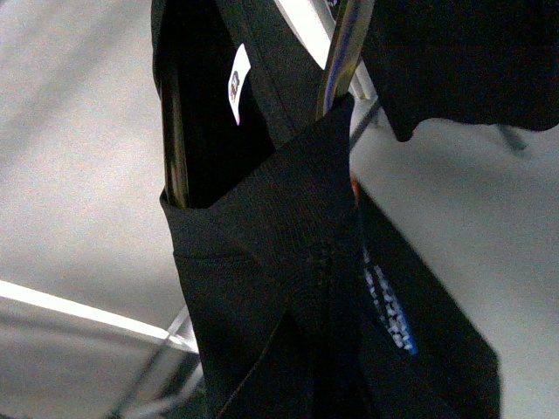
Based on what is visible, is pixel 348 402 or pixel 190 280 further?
pixel 190 280

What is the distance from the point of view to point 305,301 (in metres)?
0.070

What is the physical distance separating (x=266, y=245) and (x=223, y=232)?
0.022 meters

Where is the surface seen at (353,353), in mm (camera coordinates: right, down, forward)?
(14, 26, 64)

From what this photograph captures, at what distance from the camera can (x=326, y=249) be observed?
66mm

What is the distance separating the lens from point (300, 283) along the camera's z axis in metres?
0.068

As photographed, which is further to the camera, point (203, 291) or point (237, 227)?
point (203, 291)

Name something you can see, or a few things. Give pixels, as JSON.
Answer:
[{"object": "collar label", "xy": [237, 85]}]

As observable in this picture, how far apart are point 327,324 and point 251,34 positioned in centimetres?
8.8

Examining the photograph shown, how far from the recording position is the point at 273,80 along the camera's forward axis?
0.100 metres

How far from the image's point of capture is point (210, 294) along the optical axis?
119 millimetres

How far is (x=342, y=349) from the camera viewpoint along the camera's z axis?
2.59 inches

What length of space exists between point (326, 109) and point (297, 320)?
43 millimetres

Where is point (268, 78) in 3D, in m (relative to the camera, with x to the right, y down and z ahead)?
(-0.003, -0.039, 0.101)

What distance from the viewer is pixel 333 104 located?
72 millimetres

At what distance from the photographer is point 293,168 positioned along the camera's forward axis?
67 millimetres
